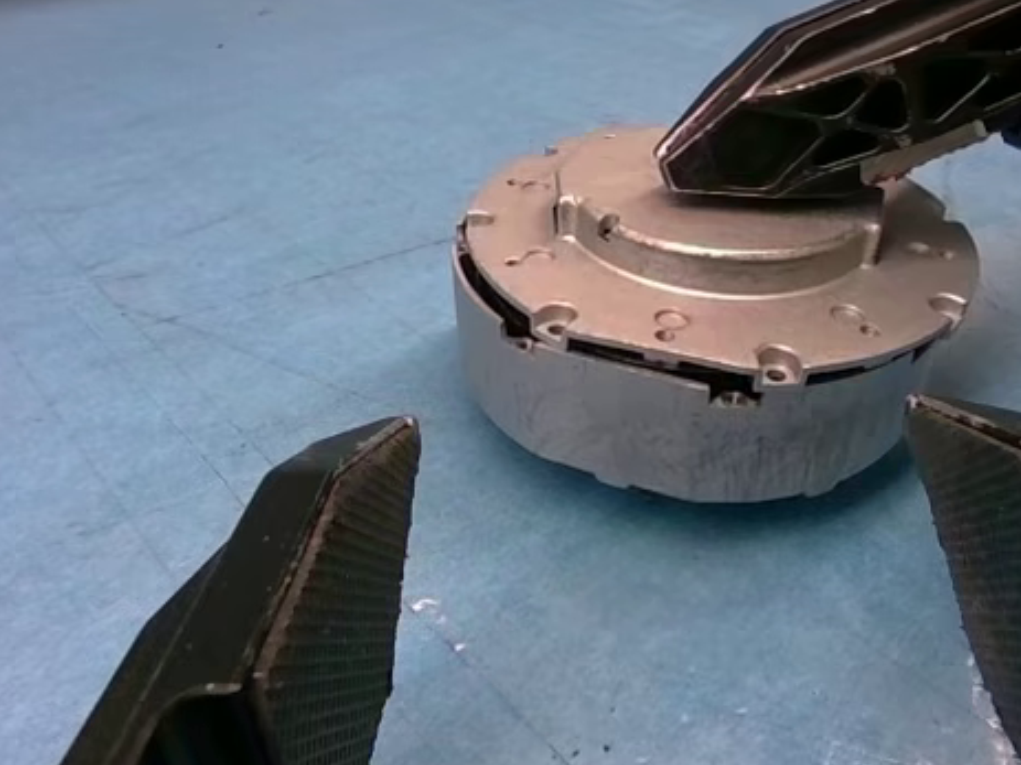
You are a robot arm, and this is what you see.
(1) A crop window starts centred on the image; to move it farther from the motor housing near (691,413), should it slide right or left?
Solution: Left
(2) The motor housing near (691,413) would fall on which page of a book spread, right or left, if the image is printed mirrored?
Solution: Left
